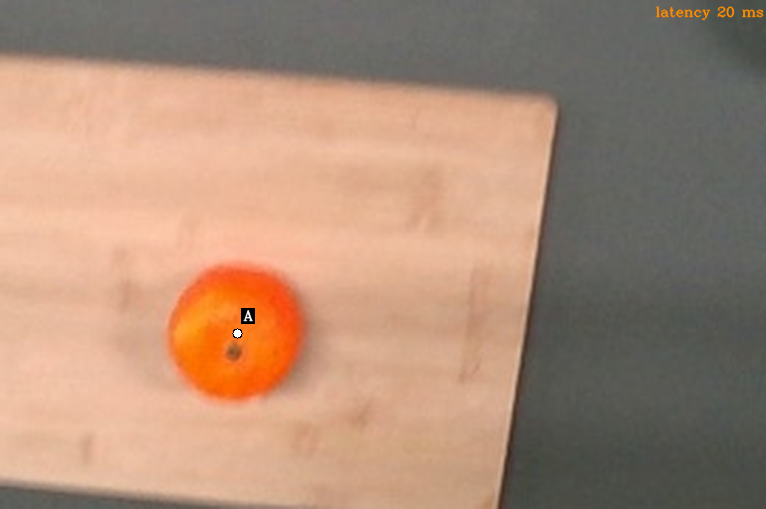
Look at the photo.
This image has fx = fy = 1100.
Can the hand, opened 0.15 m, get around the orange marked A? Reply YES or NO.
YES

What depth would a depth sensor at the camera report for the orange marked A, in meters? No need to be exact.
Relative to the camera, the orange marked A sits at a depth of 0.53 m.

